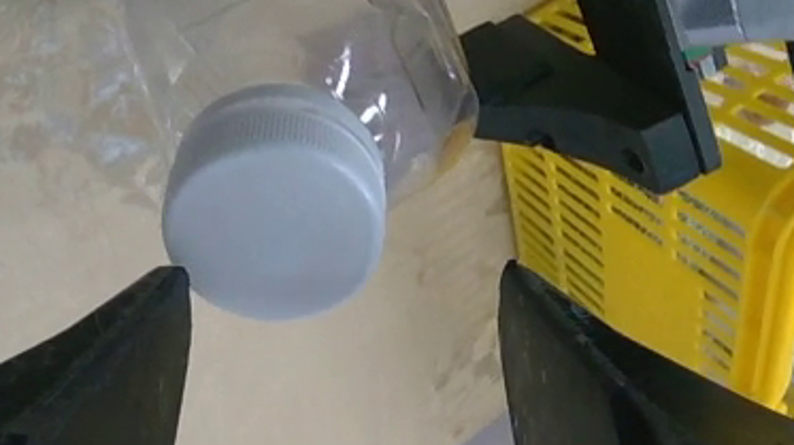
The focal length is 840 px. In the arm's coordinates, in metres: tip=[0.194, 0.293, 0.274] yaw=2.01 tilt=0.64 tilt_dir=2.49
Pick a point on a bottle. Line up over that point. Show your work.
Bottle: at (292, 37)
Going straight down, the gripper lands at: (322, 265)
Offset right in the image ≈ 0.025 m, ignoring height (the point only appears left of the landing spot because of the viewpoint)
Offset up in the image ≈ 0.019 m
Image right, in the arm's axes = (cos(yaw), sin(yaw)) = (cos(2.01), sin(2.01)) = (-0.425, 0.905)
Image up, in the arm's axes = (-sin(yaw), cos(yaw)) = (-0.905, -0.425)
Move = offset right × image right + offset up × image up = 0.025 × (-0.425, 0.905) + 0.019 × (-0.905, -0.425) = (-0.028, 0.015) m
Goal = tip + move = (0.194, 0.293) + (-0.028, 0.015) = (0.166, 0.308) m
Length of the move = √((-0.028)² + 0.015²) = 0.032 m
Lined up before moving (within 0.02 m)? 0.032 ≥ 0.02, so no
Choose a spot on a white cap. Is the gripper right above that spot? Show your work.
White cap: at (273, 213)
Going straight down, the gripper lands at: (322, 265)
Offset right in the image ≈ -0.006 m
Offset up in the image ≈ 0.011 m
Image right, in the arm's axes = (cos(yaw), sin(yaw)) = (cos(2.01), sin(2.01)) = (-0.425, 0.905)
Image up, in the arm's axes = (-sin(yaw), cos(yaw)) = (-0.905, -0.425)
Move = offset right × image right + offset up × image up = -0.006 × (-0.425, 0.905) + 0.011 × (-0.905, -0.425) = (-0.007, -0.010) m
Goal = tip + move = (0.194, 0.293) + (-0.007, -0.010) = (0.187, 0.283) m
Length of the move = √((-0.007)² + (-0.010)²) = 0.012 m
Lined up (within 0.02 m)? 0.012 < 0.02, so yes
